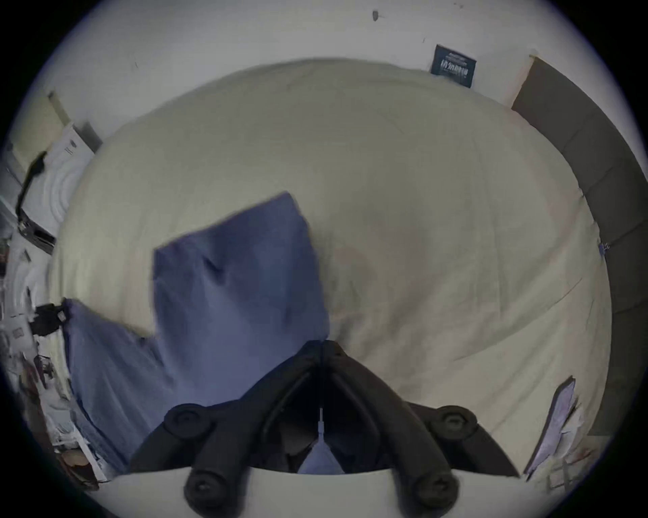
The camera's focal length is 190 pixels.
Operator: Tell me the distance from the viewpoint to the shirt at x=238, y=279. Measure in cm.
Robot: 14.9cm.
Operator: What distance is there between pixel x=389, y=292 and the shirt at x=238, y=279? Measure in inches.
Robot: 4.8in.
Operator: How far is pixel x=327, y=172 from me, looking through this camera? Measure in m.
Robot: 0.184m.
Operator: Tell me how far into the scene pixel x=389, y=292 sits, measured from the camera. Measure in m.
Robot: 0.143m.
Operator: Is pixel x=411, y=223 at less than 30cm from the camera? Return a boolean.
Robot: True
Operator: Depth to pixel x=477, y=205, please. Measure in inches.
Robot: 6.4in.
